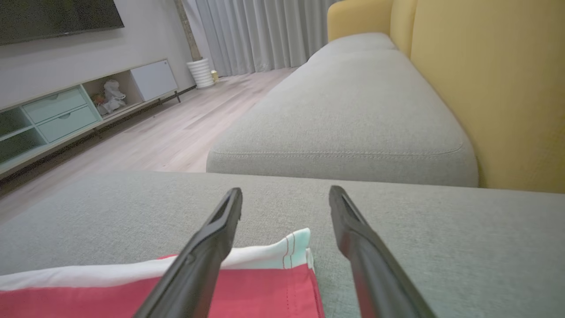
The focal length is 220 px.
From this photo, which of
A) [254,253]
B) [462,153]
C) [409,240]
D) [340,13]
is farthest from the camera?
[340,13]

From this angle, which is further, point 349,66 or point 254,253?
point 349,66

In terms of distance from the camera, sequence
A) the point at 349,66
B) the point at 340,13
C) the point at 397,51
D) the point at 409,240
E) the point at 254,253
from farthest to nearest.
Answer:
the point at 340,13 → the point at 397,51 → the point at 349,66 → the point at 409,240 → the point at 254,253

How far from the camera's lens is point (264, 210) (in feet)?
0.786

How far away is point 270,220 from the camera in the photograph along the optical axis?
0.223 m

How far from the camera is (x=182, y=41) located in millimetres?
3045

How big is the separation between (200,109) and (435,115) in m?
2.190

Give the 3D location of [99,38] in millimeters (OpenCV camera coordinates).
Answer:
(-1836, -1384, 2086)

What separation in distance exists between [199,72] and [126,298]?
11.627 feet

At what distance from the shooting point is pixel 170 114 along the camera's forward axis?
2266 millimetres

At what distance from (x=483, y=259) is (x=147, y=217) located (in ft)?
1.089

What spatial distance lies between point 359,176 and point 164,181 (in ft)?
1.081

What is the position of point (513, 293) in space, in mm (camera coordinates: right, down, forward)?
(144, 73, 128)

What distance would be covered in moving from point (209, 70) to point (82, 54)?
153.6 cm

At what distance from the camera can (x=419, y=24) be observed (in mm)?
924

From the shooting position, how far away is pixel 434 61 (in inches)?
26.51

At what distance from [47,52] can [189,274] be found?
9.104 ft

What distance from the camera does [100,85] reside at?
6.793 feet

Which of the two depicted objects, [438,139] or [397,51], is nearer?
[438,139]

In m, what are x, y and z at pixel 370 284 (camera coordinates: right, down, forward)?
(0.026, 0.032, 0.064)

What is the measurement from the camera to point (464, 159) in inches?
13.86

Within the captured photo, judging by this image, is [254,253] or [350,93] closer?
[254,253]

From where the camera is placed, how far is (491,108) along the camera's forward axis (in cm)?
35.8
